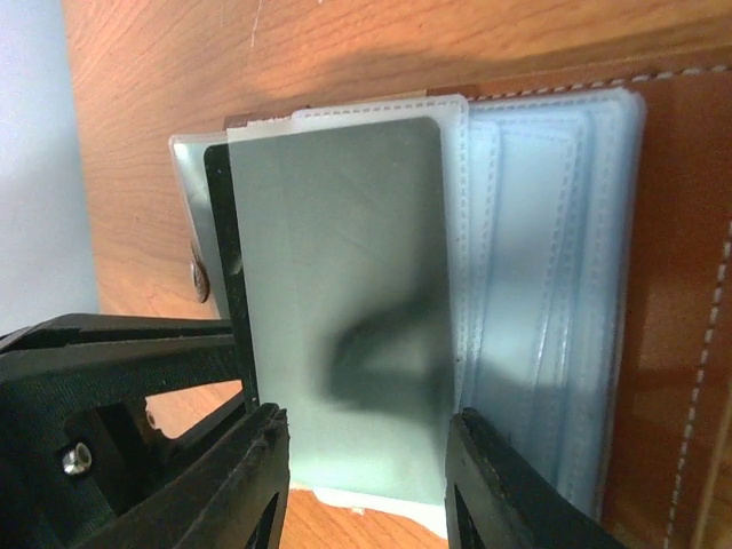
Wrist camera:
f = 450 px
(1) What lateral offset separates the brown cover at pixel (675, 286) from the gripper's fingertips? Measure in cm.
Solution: 4.5 centimetres right, more or less.
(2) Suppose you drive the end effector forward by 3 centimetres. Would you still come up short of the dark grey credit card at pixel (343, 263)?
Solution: No.
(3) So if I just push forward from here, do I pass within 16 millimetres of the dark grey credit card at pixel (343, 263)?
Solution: No.
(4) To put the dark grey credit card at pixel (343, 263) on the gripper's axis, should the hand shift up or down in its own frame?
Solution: Shift up.
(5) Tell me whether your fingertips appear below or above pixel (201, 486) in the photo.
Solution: In the photo, the fingertips are above pixel (201, 486).
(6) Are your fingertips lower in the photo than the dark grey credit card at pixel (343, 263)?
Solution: Yes.
